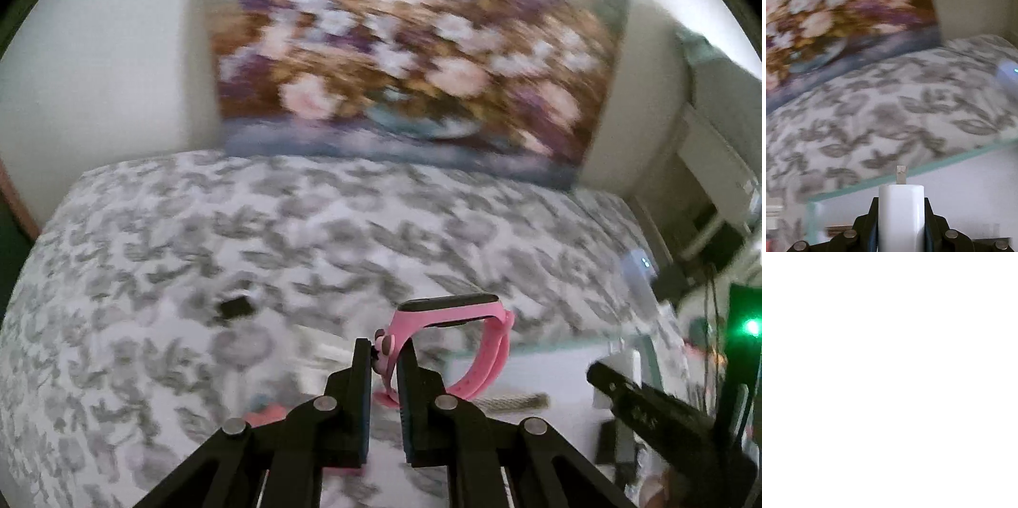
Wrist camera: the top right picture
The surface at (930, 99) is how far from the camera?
About 25.8 cm from the camera.
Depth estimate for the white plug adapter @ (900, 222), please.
7.6 cm, roughly.
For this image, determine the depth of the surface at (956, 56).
The depth is 31.1 cm.
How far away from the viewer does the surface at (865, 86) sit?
That's 32.3 cm.
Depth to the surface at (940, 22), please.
The depth is 35.6 cm.
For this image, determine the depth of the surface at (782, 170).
Estimated at 26.8 cm.
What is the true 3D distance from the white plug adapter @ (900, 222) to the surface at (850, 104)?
25.8 cm
